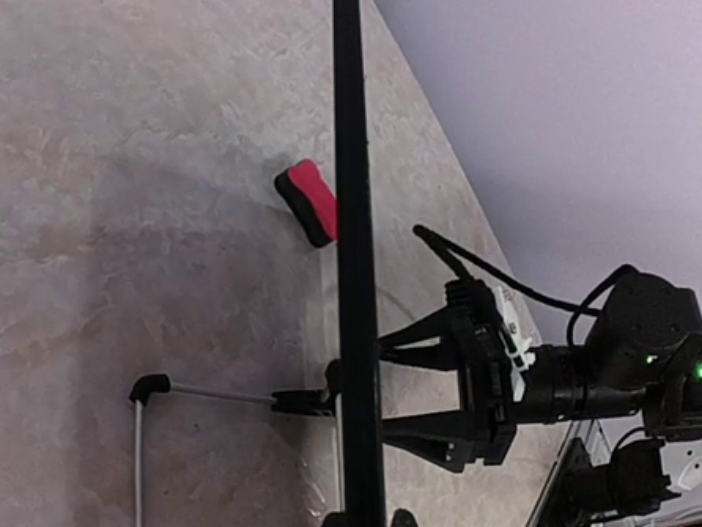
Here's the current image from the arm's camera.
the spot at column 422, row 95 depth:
75.3 cm
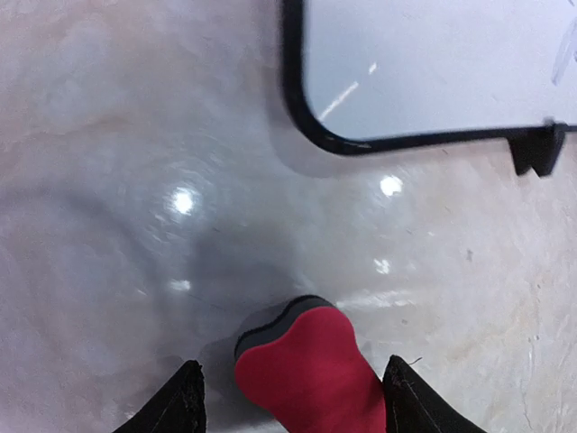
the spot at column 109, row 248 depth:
9.6 cm
